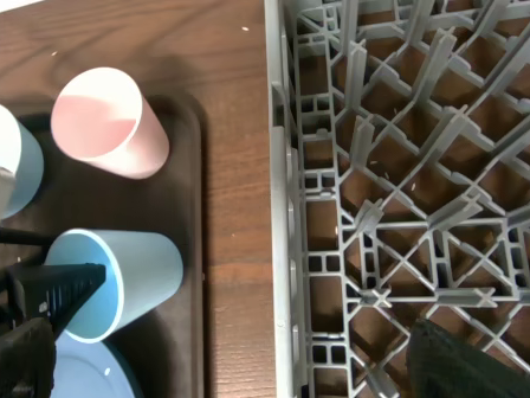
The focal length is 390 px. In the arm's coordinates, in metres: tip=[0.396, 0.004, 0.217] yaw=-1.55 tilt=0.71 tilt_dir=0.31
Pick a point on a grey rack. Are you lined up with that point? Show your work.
Grey rack: at (409, 100)
Spot straight below the gripper: (289, 327)
Gap right in the picture: about 0.093 m
Gap up in the picture: about 0.174 m
Picture right, in the arm's axes = (cos(yaw), sin(yaw)) = (cos(-1.55), sin(-1.55)) = (0.021, -1.000)
Picture up, in the arm's axes = (-sin(yaw), cos(yaw)) = (1.000, 0.021)
Move = gap right * picture right + gap up * picture up = 0.093 * (0.021, -1.000) + 0.174 * (1.000, 0.021) = (0.176, -0.089) m
Goal = tip + move = (0.396, 0.004) + (0.176, -0.089) = (0.572, -0.085) m
Length of the move = sqrt(0.176^2 + (-0.089)^2) = 0.197 m
Lined up (within 0.02 m)? 0.197 >= 0.02, so no
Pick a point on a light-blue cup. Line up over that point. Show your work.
Light-blue cup: at (139, 255)
Spot straight below the gripper: (289, 327)
Gap right in the picture: about -0.108 m
Gap up in the picture: about 0.046 m
Picture right, in the arm's axes = (cos(yaw), sin(yaw)) = (cos(-1.55), sin(-1.55)) = (0.021, -1.000)
Picture up, in the arm's axes = (-sin(yaw), cos(yaw)) = (1.000, 0.021)
Move = gap right * picture right + gap up * picture up = -0.108 * (0.021, -1.000) + 0.046 * (1.000, 0.021) = (0.044, 0.109) m
Goal = tip + move = (0.396, 0.004) + (0.044, 0.109) = (0.440, 0.113) m
Length of the move = sqrt(0.044^2 + 0.109^2) = 0.118 m
Lined up already (within 0.02 m)? 0.118 >= 0.02, so no
